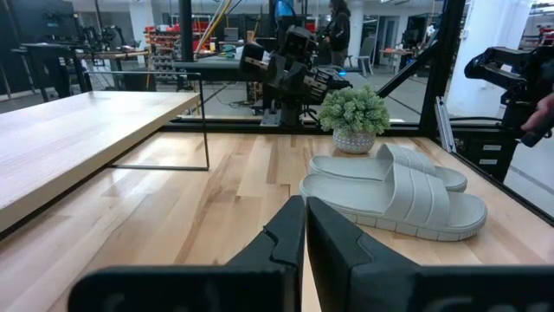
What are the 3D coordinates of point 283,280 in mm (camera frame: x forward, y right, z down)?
(35, 1, 15)

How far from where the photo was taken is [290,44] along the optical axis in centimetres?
50.7

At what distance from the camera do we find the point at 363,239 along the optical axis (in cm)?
6.9

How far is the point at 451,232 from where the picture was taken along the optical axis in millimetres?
315

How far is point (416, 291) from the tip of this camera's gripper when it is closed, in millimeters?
74

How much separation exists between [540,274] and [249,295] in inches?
1.43

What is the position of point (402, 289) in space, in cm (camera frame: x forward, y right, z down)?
(3.9, 1.7, 1.8)

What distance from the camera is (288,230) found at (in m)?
0.074

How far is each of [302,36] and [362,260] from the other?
503 millimetres

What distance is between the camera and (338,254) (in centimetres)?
6.4

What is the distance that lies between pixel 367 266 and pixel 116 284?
44 mm

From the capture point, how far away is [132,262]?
28.1 centimetres

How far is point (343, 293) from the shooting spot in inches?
2.47

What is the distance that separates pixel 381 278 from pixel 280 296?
0.019m

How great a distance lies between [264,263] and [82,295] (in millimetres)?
32

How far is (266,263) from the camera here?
0.058 meters

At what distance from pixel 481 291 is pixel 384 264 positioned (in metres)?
0.023

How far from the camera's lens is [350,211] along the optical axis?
336mm

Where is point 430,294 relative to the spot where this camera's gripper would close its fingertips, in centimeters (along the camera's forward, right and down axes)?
(-7.4, 0.9, -0.2)

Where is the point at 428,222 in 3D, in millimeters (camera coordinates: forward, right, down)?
(320, 171, 73)
